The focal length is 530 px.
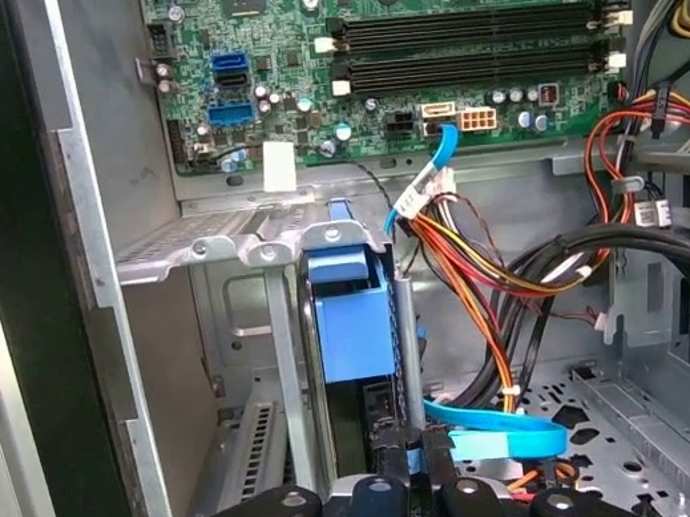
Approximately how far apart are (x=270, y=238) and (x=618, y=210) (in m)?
0.21

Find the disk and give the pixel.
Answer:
(351, 336)

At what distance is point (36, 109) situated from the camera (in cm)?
12.5

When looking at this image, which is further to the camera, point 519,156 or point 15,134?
point 519,156

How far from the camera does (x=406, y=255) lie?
1.009 ft

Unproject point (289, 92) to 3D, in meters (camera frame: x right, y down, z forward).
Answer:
(-0.029, -0.086, 0.275)

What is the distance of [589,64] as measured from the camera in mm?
275

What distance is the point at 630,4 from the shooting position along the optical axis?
260 mm

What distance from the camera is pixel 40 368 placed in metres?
0.14

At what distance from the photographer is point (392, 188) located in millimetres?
298

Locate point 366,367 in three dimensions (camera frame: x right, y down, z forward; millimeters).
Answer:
(7, 33, 158)

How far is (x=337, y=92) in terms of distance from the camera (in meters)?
0.26

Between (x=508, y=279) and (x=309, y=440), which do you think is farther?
(x=508, y=279)

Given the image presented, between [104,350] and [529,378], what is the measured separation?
0.25 m

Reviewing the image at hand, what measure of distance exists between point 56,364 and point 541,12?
0.27 metres

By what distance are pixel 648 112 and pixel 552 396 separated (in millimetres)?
170

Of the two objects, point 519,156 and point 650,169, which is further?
point 519,156

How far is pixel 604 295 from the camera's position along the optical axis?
1.062 feet
